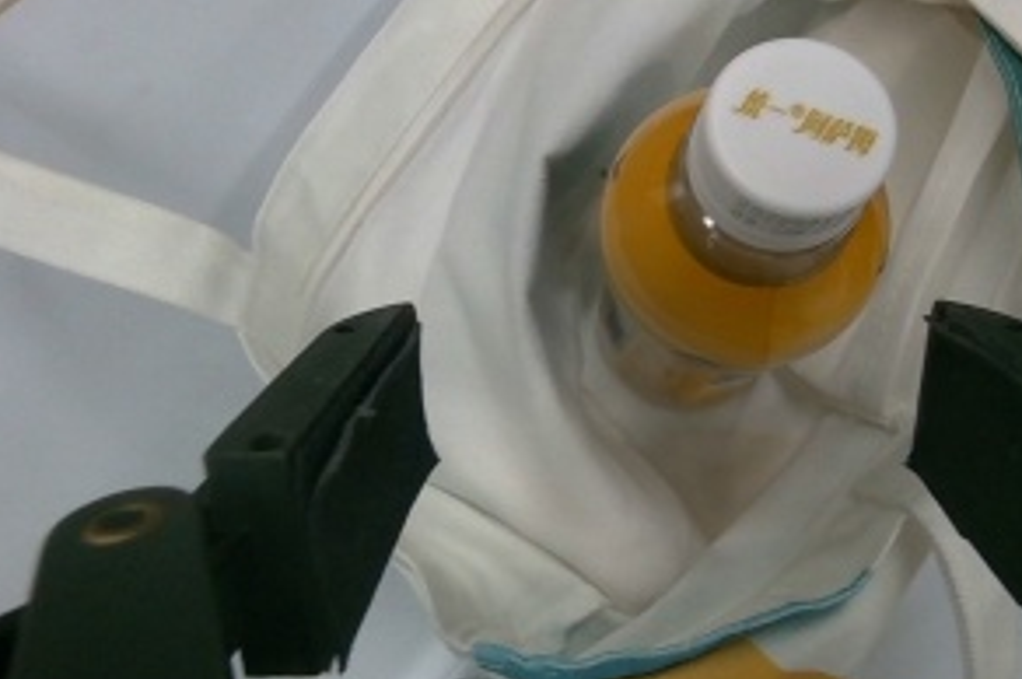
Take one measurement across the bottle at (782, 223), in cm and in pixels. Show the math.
True span ≈ 5.6 cm
Endpoints: (603, 217), (886, 227)
Span in pixels = sqrt((886 - 603)^2 + (227 - 217)^2) = 283 px
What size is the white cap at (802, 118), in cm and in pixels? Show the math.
True span ≈ 3.2 cm
Endpoints: (750, 244), (832, 47)
Span in pixels = sqrt((832 - 750)^2 + (244 - 47)^2) = 213 px
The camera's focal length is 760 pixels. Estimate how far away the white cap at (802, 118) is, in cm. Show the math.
Depth = focal length * true span / span in pixels = 760 * 3.2 / 213 = 11.4 cm
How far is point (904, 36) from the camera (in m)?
0.309
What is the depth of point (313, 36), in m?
0.296
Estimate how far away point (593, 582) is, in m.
0.196
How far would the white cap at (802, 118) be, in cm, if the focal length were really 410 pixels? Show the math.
Depth = focal length * true span / span in pixels = 410 * 3.2 / 213 = 6.2 cm
